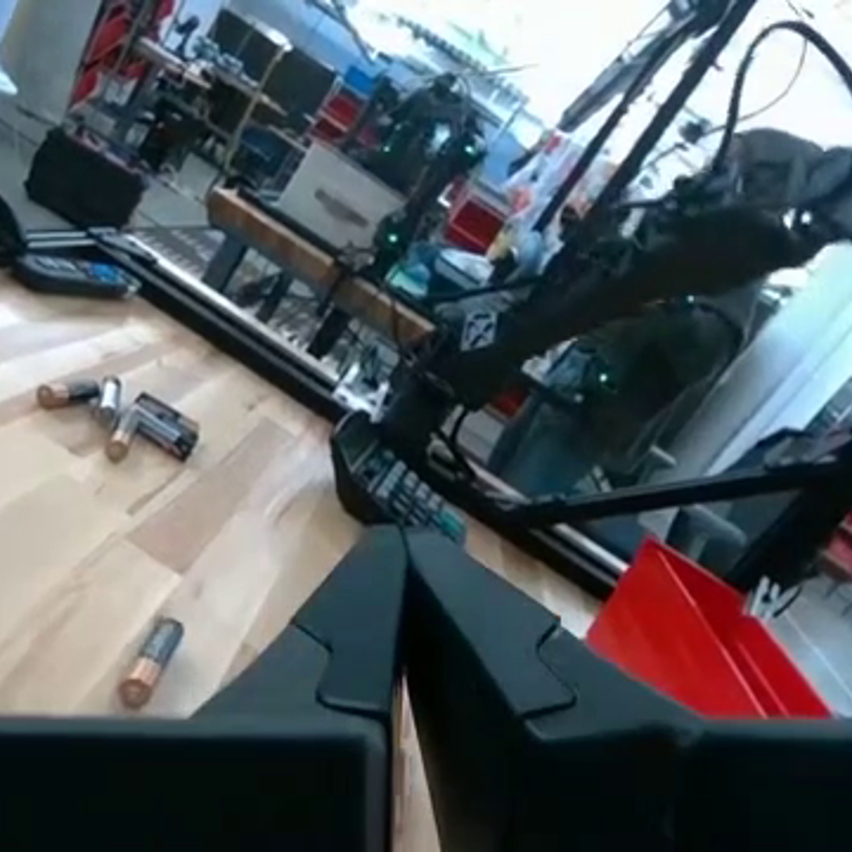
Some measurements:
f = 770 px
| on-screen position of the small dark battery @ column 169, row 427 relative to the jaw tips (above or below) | Above. |
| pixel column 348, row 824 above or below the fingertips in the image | Below. |
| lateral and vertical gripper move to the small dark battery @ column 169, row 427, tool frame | 12.9 centimetres left and 12.3 centimetres down. |
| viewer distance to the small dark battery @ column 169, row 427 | 53.3 centimetres. |
